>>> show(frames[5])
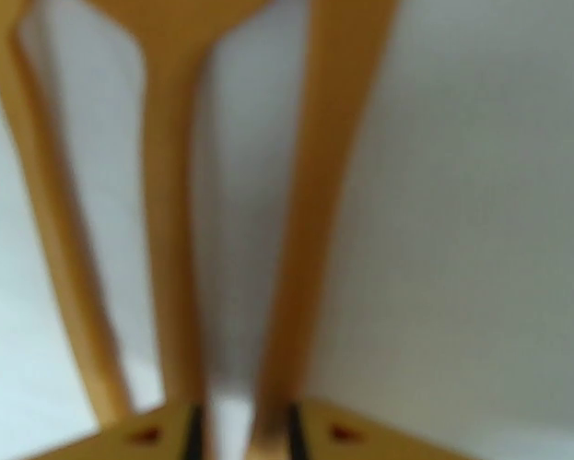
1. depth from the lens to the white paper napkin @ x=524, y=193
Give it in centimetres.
8.4 cm
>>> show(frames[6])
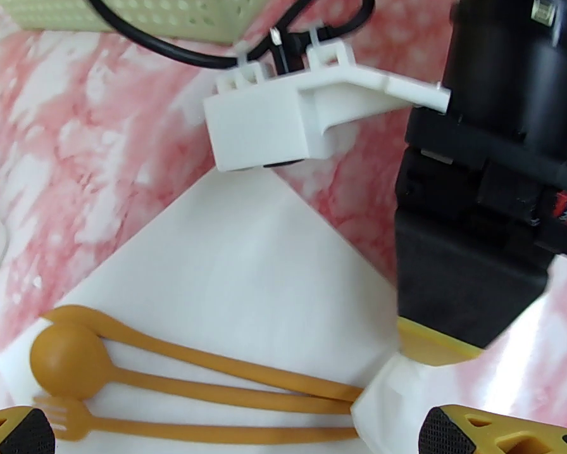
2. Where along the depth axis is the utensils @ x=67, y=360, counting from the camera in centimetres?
18.0 cm
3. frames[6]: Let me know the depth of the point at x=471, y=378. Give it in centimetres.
17.3 cm
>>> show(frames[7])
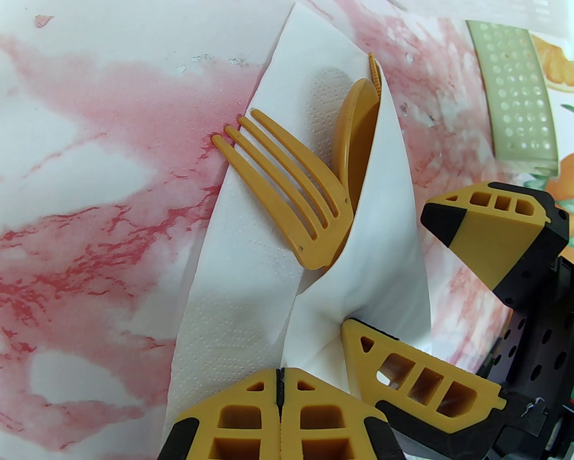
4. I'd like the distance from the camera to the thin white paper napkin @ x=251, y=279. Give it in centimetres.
8.6 cm
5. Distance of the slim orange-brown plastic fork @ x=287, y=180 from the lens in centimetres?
8.4 cm
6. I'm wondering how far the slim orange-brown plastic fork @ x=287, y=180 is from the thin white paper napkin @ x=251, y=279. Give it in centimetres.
2.9 cm
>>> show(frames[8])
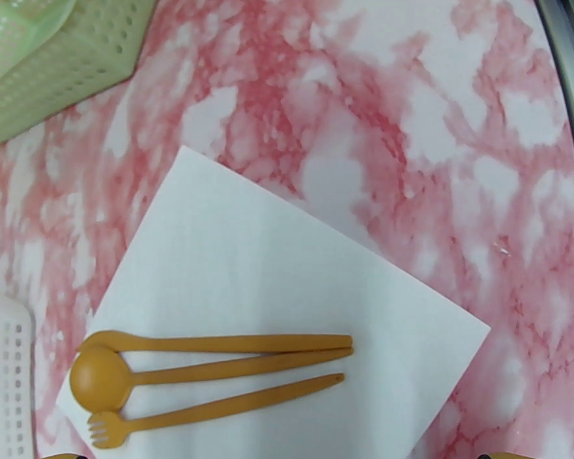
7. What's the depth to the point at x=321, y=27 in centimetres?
24.0 cm
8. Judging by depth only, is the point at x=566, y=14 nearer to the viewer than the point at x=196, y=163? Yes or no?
Yes
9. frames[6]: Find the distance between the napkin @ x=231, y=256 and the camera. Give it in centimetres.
21.3 cm
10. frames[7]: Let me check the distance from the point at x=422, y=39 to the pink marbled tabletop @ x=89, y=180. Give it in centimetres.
19.9 cm
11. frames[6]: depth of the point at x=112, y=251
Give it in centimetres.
22.5 cm
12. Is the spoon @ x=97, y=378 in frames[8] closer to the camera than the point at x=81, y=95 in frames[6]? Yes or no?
Yes
